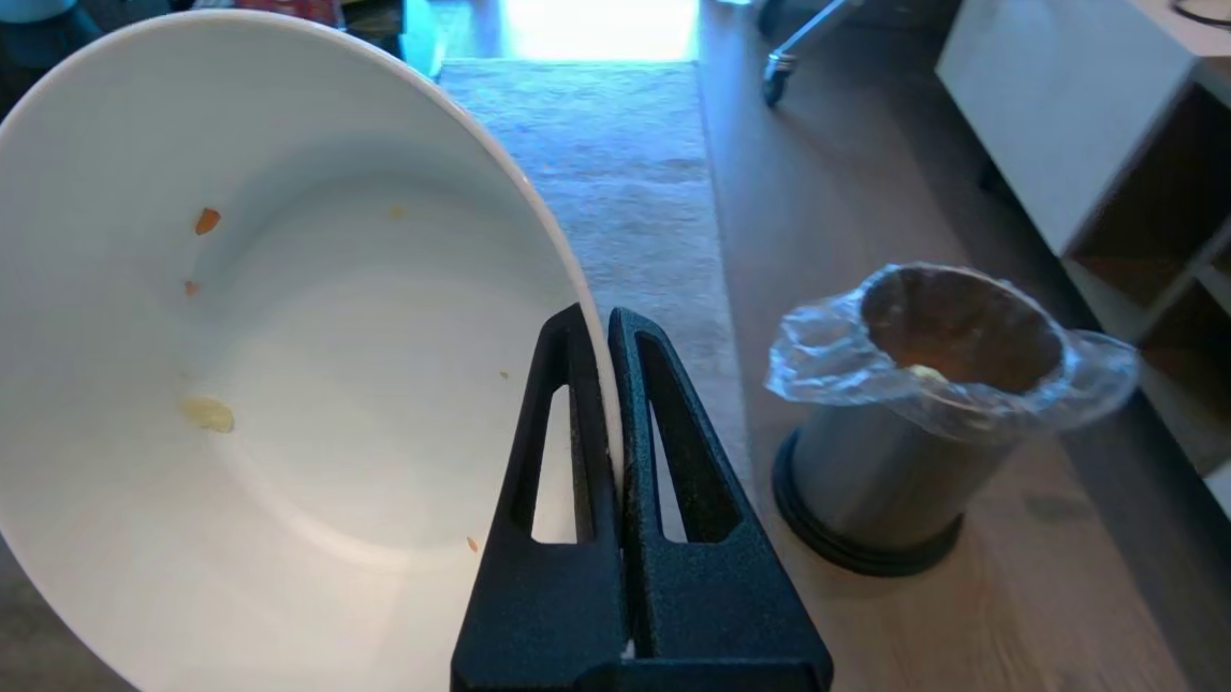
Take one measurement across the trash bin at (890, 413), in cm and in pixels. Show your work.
True size ≈ 36.1 cm
Edge pixels: (780, 509), (1027, 296)
Size in the image = sqrt((1027 - 780)^2 + (509 - 296)^2) = 326 px
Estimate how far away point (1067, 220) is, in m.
1.064
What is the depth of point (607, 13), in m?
1.870
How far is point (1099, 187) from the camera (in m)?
0.993
